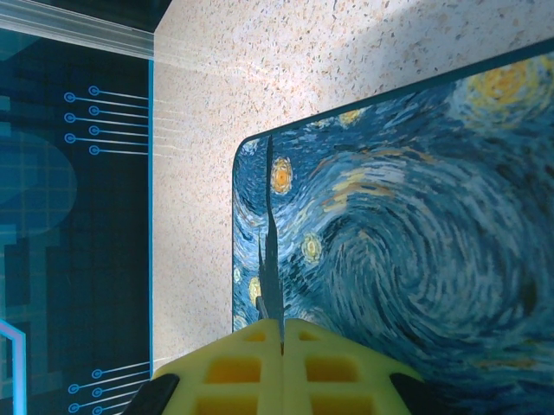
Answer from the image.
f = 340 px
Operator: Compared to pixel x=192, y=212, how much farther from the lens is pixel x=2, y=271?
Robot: about 13.8 cm
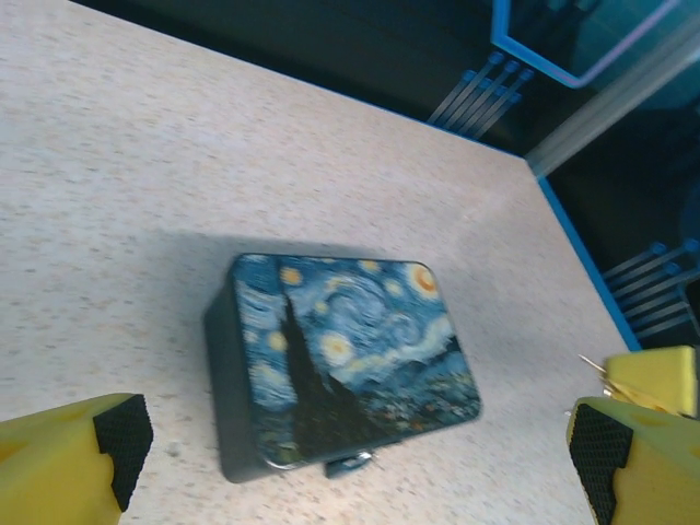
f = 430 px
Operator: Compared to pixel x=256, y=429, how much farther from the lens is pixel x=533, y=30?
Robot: about 37.7 cm
